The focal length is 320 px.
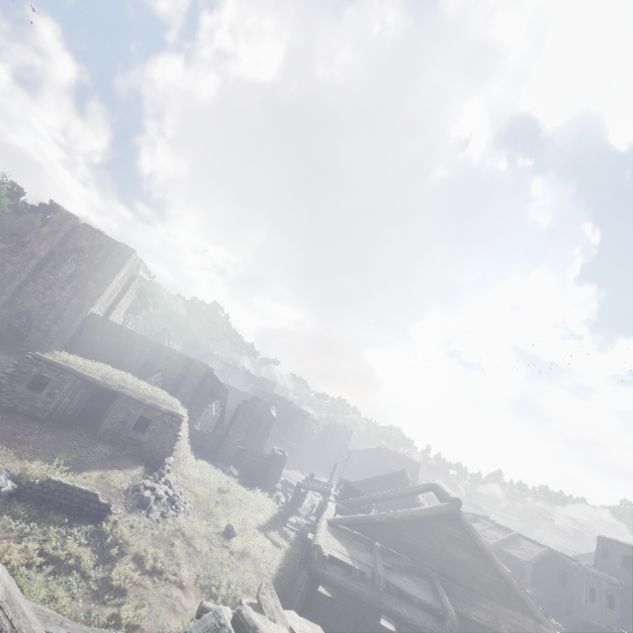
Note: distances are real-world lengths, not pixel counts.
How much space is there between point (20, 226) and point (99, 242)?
30.6m

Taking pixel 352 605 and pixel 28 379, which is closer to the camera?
pixel 352 605

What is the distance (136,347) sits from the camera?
2539cm

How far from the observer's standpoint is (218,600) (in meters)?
11.0

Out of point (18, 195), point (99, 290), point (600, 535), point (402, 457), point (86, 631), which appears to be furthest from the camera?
point (18, 195)

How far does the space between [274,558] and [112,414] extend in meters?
11.3

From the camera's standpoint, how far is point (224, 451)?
2667 centimetres

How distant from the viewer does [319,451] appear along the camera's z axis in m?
67.6

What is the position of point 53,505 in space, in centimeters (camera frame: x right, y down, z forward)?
(-953, 687, 1148)

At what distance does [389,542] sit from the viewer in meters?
12.5

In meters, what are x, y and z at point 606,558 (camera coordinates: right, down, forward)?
(27.96, 23.29, 30.48)

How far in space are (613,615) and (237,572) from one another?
2911 centimetres

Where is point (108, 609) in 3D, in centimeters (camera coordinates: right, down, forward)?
(-597, 841, 908)

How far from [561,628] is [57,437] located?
2606 centimetres

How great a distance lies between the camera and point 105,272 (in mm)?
25391

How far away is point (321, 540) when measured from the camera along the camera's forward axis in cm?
1105

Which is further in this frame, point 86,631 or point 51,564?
point 51,564

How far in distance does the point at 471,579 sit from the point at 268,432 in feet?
86.1

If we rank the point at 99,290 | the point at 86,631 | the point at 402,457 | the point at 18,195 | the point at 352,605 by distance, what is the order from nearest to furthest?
1. the point at 86,631
2. the point at 352,605
3. the point at 99,290
4. the point at 402,457
5. the point at 18,195

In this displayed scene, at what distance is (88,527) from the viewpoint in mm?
11320

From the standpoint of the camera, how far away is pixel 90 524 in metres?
11.5

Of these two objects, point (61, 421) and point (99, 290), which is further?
point (99, 290)

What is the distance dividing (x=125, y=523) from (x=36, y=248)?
22.3 metres
